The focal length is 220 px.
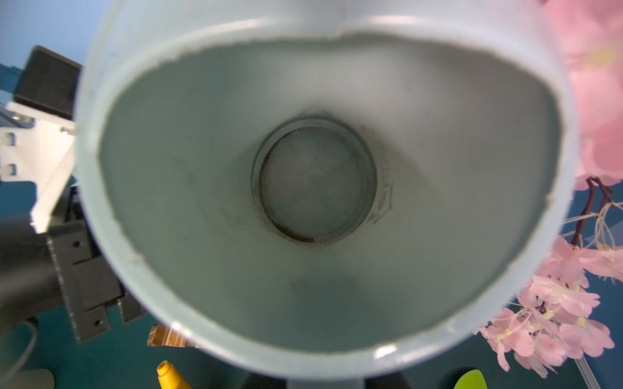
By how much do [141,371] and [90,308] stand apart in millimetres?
440

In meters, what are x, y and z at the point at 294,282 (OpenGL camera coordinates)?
(-0.007, -0.039, -0.092)

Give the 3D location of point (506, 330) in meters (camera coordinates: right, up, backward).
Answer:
(0.202, -0.142, -0.226)

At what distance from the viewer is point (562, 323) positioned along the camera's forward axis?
0.671 ft

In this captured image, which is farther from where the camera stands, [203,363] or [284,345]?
[203,363]

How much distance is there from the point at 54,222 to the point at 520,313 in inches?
15.80

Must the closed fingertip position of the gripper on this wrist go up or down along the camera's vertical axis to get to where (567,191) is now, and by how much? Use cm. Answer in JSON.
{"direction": "up", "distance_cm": 4.9}

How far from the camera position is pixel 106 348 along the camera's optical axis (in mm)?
430

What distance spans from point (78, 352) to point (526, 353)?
71.7 centimetres

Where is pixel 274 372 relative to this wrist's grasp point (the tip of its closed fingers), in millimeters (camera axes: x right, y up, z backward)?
(-13, 12, 46)

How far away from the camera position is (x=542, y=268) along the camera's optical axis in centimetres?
20.5

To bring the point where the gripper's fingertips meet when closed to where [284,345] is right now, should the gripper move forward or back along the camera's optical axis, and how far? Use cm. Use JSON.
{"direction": "back", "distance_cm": 3.8}

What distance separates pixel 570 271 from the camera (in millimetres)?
188

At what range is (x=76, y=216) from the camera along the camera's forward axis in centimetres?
12.9

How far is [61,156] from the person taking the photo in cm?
12.7

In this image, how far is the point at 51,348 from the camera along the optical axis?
1.418ft

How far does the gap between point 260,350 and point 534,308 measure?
291 millimetres

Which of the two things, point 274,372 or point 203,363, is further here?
point 203,363

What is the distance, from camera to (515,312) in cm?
24.6

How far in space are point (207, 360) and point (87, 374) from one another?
0.733 feet

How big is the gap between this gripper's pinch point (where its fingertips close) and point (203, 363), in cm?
46.7

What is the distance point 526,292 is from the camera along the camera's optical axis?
0.220 metres

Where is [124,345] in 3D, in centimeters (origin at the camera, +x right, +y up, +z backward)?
(-37.1, -29.8, -43.2)

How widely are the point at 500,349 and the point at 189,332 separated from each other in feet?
0.984
